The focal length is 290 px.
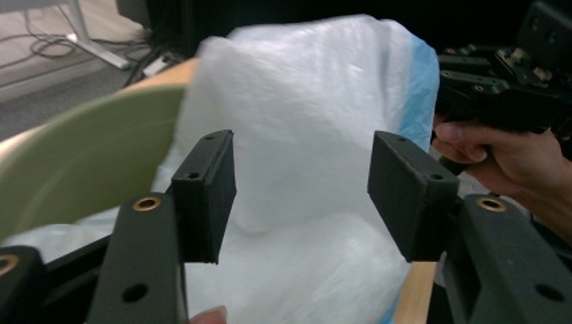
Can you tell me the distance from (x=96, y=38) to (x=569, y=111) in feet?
7.569

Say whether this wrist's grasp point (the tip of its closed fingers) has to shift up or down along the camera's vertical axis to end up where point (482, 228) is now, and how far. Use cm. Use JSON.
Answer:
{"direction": "down", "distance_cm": 1.9}

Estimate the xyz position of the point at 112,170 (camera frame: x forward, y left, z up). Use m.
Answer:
(0.229, 0.136, -0.007)

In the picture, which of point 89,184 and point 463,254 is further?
point 89,184

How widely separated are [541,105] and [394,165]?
174 mm

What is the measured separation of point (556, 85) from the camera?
0.654 feet

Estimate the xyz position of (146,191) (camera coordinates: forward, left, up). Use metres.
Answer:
(0.264, 0.126, -0.026)

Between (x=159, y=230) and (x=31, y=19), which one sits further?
(x=31, y=19)

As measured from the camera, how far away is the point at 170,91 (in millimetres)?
235

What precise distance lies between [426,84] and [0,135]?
162.2cm

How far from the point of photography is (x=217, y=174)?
0.084 meters

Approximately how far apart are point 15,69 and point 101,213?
1.861m

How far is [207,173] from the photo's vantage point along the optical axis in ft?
0.261

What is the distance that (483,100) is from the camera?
198 millimetres

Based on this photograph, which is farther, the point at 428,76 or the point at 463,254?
the point at 428,76

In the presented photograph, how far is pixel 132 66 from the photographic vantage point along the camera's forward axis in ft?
5.584

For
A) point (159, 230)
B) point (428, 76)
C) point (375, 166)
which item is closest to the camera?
point (159, 230)

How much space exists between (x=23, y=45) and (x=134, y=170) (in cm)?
207.7

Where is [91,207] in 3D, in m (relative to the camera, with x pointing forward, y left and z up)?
(0.218, 0.146, -0.034)

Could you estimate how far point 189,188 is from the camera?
76 millimetres

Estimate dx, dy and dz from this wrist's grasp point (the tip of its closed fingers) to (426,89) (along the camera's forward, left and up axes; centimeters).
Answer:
(8.2, -8.7, 4.2)

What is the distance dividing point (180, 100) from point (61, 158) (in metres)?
0.092

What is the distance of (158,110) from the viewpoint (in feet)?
0.781

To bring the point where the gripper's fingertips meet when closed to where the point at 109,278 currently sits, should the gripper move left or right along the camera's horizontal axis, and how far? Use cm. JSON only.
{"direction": "left", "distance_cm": 3.6}

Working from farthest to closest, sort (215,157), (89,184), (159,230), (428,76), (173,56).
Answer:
(173,56), (89,184), (428,76), (215,157), (159,230)

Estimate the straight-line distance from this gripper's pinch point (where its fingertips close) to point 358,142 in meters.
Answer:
0.080

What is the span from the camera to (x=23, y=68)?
1522 mm
